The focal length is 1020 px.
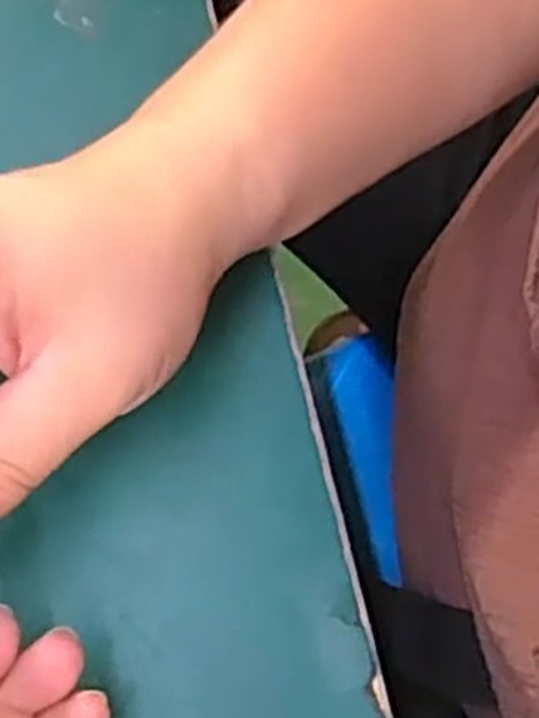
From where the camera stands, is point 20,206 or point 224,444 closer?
point 20,206

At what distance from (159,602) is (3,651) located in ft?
0.18

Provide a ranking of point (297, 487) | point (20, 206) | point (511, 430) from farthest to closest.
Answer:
point (511, 430) → point (297, 487) → point (20, 206)

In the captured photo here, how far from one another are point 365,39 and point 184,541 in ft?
0.47

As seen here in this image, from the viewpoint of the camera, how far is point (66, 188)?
22.0 centimetres

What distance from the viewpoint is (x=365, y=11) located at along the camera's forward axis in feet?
0.89

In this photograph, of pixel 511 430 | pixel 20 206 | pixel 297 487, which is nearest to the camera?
pixel 20 206

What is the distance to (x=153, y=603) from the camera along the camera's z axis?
0.27 m

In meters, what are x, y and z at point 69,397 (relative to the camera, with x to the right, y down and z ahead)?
(-0.043, 0.008, 0.218)

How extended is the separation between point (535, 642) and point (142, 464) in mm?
111

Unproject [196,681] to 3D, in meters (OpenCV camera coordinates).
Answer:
(-0.019, 0.084, 0.266)

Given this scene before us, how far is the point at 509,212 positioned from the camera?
35.1 cm

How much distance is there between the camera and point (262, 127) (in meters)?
0.25

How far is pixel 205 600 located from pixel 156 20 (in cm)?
17.9

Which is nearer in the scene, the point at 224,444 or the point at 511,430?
the point at 224,444

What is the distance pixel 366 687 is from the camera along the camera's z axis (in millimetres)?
268

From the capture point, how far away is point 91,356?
0.22m

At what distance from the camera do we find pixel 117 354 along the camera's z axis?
22.2 centimetres

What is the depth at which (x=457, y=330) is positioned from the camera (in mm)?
369

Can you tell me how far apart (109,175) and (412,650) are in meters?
0.23

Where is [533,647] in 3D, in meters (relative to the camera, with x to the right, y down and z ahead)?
(0.065, 0.072, 0.260)

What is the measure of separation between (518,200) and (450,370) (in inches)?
2.55
